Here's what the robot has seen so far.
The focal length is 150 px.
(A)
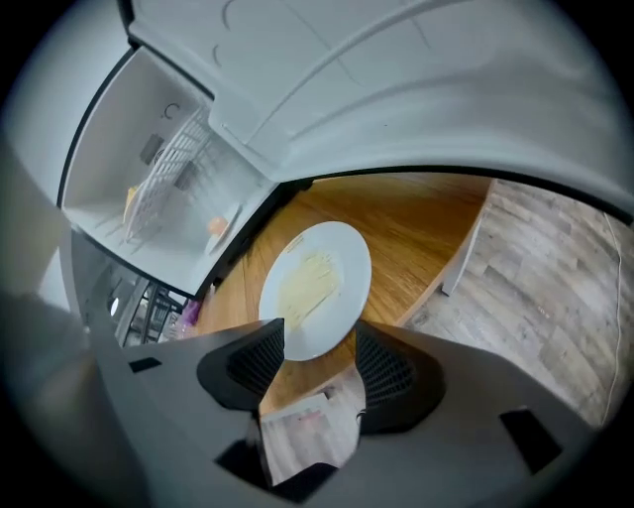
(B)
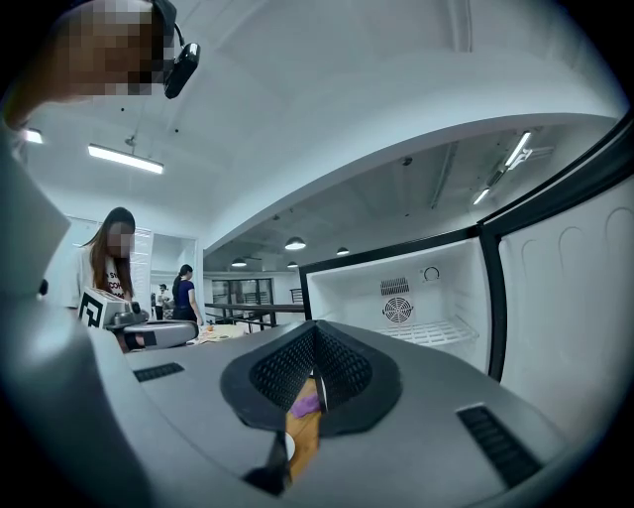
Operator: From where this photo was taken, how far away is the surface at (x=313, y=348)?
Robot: Around 9.8 cm.
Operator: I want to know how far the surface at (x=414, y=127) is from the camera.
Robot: Depth: 92.7 cm.
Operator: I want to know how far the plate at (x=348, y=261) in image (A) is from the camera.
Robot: 14.0 cm.
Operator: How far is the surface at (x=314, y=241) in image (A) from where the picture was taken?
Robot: Its depth is about 18.0 cm.
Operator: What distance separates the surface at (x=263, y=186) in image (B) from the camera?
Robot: About 188.3 cm.
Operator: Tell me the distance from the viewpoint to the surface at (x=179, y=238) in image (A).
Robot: It's roughly 39.1 cm from the lens.
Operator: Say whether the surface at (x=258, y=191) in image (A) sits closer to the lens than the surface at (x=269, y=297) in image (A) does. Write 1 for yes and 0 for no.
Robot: 0
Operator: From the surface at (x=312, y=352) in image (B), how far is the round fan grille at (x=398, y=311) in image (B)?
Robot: Somewhere around 43.0 cm.
